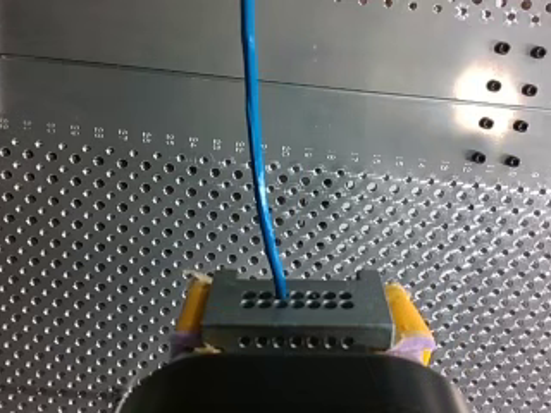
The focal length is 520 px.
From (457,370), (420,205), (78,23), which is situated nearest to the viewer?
(78,23)

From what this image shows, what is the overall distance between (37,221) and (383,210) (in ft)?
1.02

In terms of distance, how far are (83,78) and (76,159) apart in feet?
0.23

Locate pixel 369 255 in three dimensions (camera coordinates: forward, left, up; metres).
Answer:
(0.476, -0.087, -0.045)

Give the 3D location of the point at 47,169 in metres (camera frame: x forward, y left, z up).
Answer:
(0.459, 0.198, 0.032)

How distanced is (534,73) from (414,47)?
0.338 ft

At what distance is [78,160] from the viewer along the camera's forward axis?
0.46 m

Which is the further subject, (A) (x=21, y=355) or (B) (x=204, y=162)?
(A) (x=21, y=355)

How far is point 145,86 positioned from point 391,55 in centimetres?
20.5

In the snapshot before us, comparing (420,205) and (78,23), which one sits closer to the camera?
(78,23)

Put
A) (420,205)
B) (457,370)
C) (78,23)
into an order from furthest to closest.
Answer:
(457,370)
(420,205)
(78,23)

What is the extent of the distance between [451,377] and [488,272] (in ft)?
0.38

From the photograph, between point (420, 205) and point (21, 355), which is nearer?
point (420, 205)

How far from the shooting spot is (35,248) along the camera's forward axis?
48.0 cm

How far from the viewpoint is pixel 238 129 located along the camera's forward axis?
17.57 inches

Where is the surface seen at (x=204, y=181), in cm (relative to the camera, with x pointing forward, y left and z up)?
(46.3, 6.3, 2.2)

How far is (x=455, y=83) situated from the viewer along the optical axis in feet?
1.41

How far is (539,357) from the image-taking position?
50.2cm

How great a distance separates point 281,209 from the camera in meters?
0.47

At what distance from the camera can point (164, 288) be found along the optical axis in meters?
0.49

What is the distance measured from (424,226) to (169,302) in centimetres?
24.8

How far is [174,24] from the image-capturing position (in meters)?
0.42

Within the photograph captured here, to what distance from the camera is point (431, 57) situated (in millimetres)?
425
